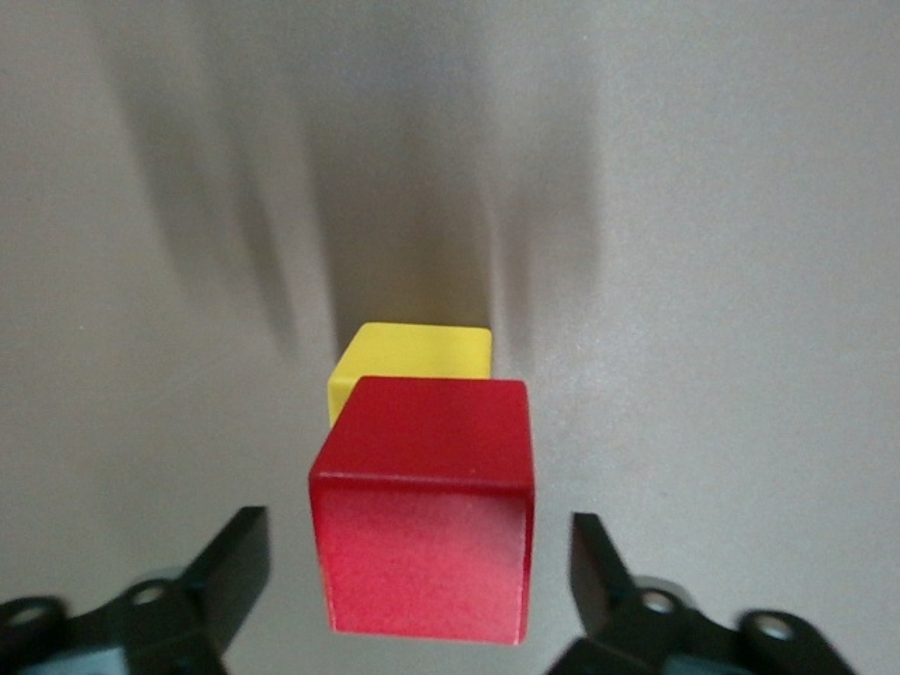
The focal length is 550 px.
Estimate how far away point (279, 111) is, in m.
0.184
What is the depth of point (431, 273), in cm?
20.2
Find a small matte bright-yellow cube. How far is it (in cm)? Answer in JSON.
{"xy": [391, 350], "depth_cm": 18.3}
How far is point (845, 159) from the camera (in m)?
0.175
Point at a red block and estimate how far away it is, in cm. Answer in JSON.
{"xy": [423, 471], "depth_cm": 12.3}
